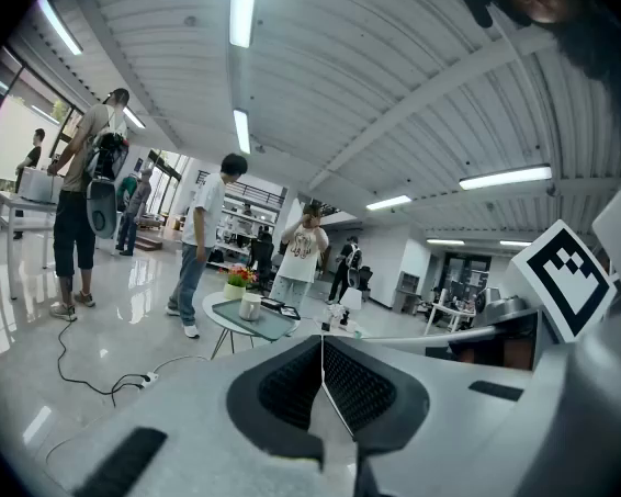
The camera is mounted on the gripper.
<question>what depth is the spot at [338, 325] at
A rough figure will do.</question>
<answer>1.4 m</answer>
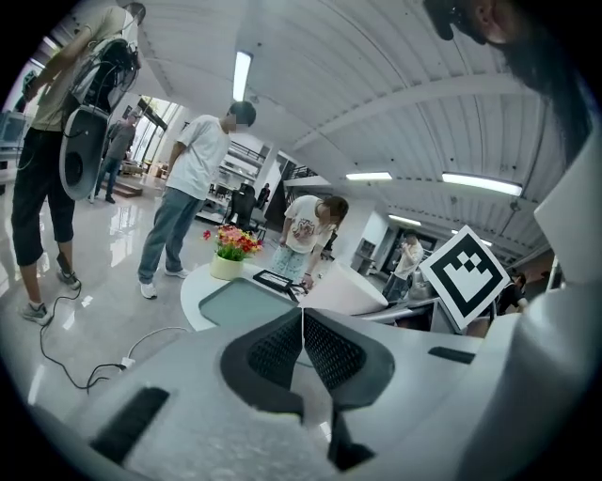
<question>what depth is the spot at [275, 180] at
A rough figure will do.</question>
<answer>4.9 m</answer>
